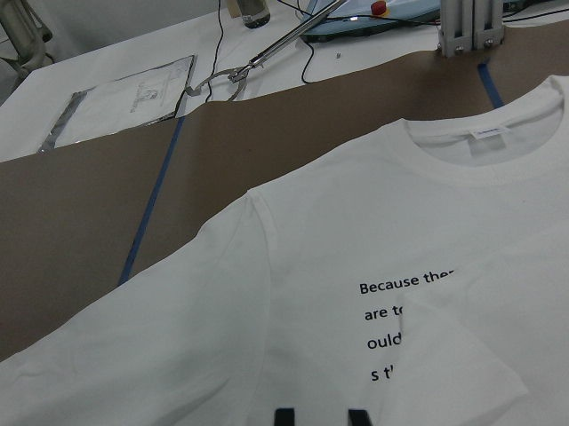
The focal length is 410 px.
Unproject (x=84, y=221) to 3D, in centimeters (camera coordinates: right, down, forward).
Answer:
(-25.2, 1.2, 51.5)

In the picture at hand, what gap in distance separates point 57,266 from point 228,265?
0.22m

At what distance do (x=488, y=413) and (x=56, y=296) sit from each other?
1.369 feet

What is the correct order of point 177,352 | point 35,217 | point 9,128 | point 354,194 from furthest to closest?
point 9,128
point 35,217
point 354,194
point 177,352

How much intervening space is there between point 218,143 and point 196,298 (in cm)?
23.2

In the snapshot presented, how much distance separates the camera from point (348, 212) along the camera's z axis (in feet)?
1.28

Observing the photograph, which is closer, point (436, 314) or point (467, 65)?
point (436, 314)

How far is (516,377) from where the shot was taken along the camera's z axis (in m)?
0.25

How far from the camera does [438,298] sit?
1.007 ft

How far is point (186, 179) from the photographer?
0.51 metres

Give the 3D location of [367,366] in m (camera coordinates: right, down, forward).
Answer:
(0.058, 0.109, 0.289)

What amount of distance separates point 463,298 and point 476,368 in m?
0.05

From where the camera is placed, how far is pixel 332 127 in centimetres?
48.4

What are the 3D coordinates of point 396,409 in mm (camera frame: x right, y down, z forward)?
(70, 126, 262)

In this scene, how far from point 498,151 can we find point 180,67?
2.629ft

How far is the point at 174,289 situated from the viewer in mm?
394

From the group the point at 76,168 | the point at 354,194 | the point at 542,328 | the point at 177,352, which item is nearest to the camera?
the point at 542,328

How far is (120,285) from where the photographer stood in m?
0.42

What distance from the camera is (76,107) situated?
3.323ft

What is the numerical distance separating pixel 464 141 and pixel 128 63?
0.98 metres

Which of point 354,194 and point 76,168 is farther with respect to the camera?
point 76,168

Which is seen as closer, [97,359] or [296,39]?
[97,359]

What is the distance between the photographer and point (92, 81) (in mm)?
1100
